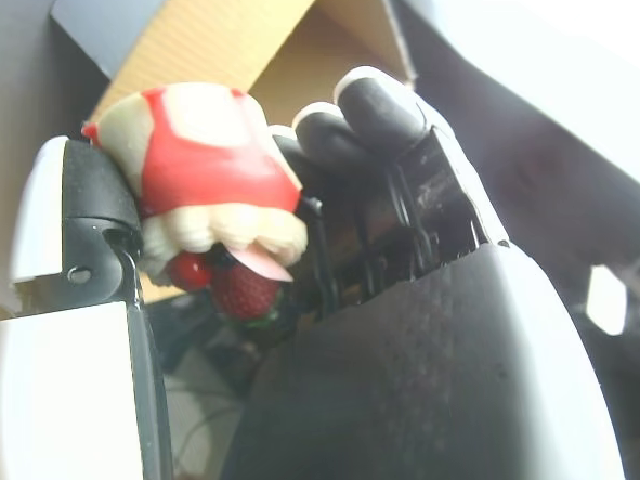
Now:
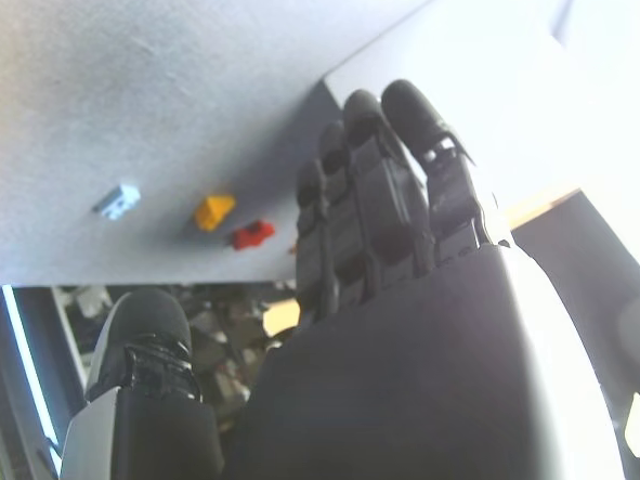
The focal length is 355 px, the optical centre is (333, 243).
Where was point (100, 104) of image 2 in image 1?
out of view
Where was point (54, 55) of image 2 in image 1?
out of view
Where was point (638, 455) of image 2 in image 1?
[615, 332]
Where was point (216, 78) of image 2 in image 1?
out of view
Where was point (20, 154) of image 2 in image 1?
out of view
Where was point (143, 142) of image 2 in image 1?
out of view
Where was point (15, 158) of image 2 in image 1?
out of view
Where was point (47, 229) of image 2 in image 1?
out of view
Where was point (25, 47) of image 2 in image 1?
out of view
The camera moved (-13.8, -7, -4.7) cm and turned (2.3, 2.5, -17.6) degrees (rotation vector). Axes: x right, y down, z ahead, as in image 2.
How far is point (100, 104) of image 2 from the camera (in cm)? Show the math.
Same point in image 1: out of view, so can't triangulate
Depth by eye ~ 20.8 cm
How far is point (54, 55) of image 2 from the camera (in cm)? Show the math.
Same point in image 1: out of view, so can't triangulate
Depth by eye ~ 17.1 cm
